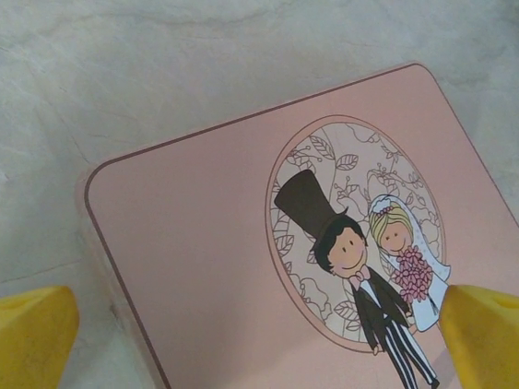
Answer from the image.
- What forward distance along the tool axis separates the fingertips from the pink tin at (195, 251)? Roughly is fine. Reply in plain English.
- That'd be 4 cm.
